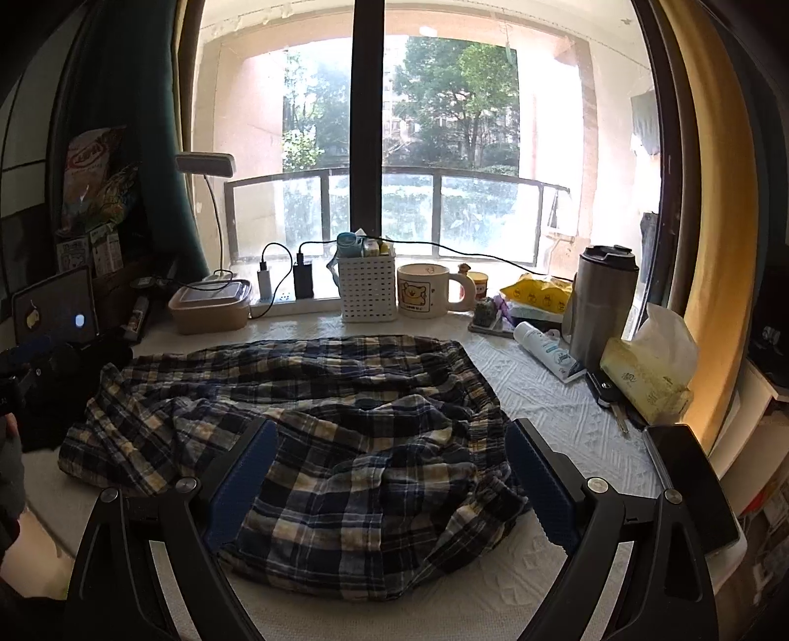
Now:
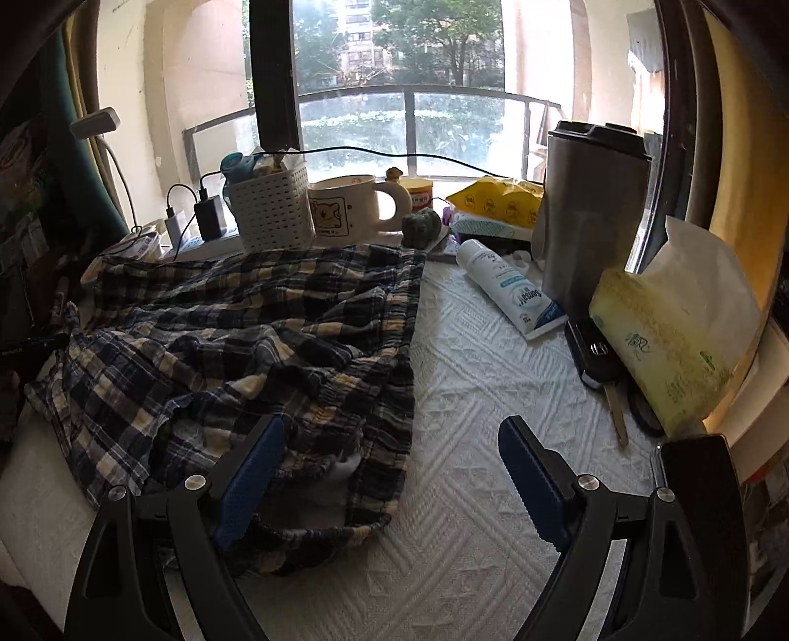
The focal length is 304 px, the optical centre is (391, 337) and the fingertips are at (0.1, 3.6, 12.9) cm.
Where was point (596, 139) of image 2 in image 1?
[608, 263]
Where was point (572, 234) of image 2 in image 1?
[590, 319]
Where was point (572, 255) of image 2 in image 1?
[589, 331]
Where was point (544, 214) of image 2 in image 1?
[571, 307]
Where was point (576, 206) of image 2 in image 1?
[593, 302]
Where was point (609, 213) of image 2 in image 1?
[613, 304]
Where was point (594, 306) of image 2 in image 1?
[603, 361]
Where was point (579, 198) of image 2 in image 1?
[595, 297]
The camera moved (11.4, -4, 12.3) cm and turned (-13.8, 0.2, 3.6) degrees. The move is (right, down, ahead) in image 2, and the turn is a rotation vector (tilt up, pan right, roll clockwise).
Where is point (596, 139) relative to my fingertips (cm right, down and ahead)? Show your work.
In image 1: (608, 263)
Lens distortion: too large to triangulate
Estimated depth: about 13.5 cm
Right of the camera: about 13.8 cm
Down from the camera: about -13.3 cm
Offset = (right, down, depth) - fingertips = (13.8, -13.3, 13.5) - (0.1, 3.6, 12.9) = (13.7, -16.9, 0.6) cm
Between the fingers? no
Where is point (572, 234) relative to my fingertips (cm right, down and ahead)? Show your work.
In image 1: (590, 319)
Lens distortion: too large to triangulate
Estimated depth: about 19.5 cm
Right of the camera: about 14.0 cm
Down from the camera: about -8.0 cm
Offset = (right, down, depth) - fingertips = (14.0, -8.0, 19.5) - (0.1, 3.6, 12.9) = (13.9, -11.6, 6.6) cm
Between the fingers? no
